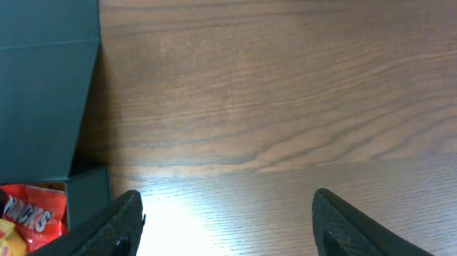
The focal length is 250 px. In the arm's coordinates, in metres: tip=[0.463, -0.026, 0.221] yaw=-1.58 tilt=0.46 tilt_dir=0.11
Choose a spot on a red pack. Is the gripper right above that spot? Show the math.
Red pack: pixel (35, 206)
Where the gripper would land: (234, 148)
Gap right in the picture ≈ -0.219 m
Gap up in the picture ≈ -0.062 m
Picture right, in the arm's axes = (cos(yaw), sin(yaw)) = (cos(-1.58), sin(-1.58)) = (-0.009, -1.000)
Picture up, in the arm's axes = (-sin(yaw), cos(yaw)) = (1.000, -0.009)
Move = gap right · picture right + gap up · picture up = -0.219 · (-0.009, -1.000) + (-0.062) · (1.000, -0.009) = (-0.060, 0.220) m
Goal = tip + move = (0.463, -0.026) + (-0.060, 0.220) = (0.403, 0.194) m
Length of the move = √((-0.060)² + 0.220²) = 0.228 m
Lined up (within 0.02 m)? 0.228 ≥ 0.02, so no
